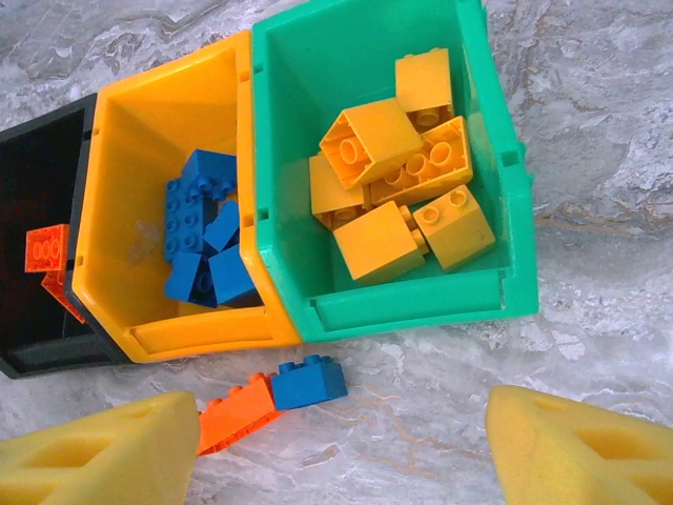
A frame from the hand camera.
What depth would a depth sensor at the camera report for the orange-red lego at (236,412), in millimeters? 229 mm
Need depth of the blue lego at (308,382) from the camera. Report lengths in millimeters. 219 mm
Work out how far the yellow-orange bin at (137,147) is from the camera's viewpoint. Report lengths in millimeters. 286 mm
